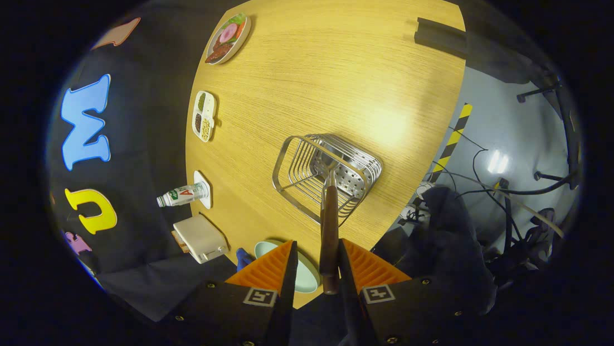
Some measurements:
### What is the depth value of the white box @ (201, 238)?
Approximately 0.561 m

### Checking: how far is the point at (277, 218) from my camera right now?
Approximately 0.400 m

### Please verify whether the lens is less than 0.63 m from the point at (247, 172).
Yes

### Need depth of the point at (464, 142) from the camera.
Approximately 0.714 m

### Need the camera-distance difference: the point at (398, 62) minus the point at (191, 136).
Approximately -0.439 m

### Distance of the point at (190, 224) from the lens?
Approximately 0.619 m

